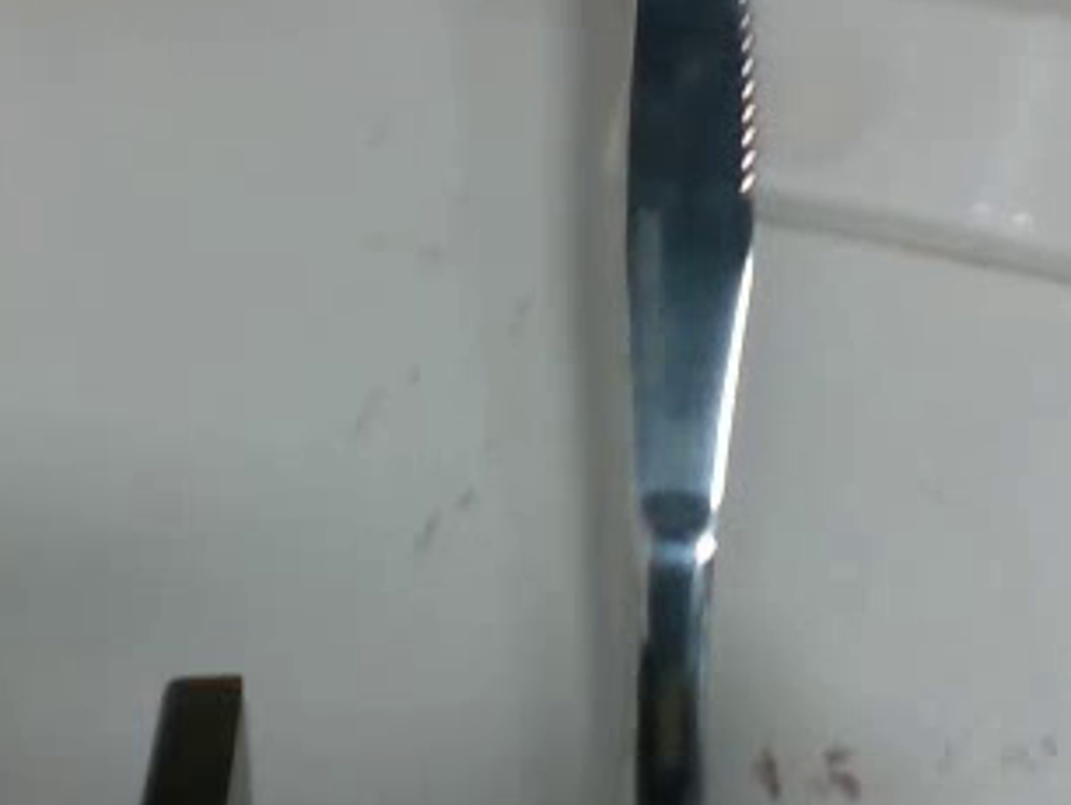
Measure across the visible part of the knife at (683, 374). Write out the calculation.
Real size ≈ 1.4 cm
Edges: (630, 374), (735, 374)
Apparent size = 735 - 630 = 105 px
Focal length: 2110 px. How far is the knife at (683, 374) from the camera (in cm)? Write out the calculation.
Distance = focal length · real size / apparent size = 2110 · 1.4 / 105 = 28.1 cm
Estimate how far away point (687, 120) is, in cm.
28.9
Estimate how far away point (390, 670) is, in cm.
29.9
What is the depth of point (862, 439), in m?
0.291
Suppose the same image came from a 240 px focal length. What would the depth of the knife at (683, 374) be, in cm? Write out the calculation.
Distance = focal length · real size / apparent size = 240 · 1.4 / 105 = 3.2 cm
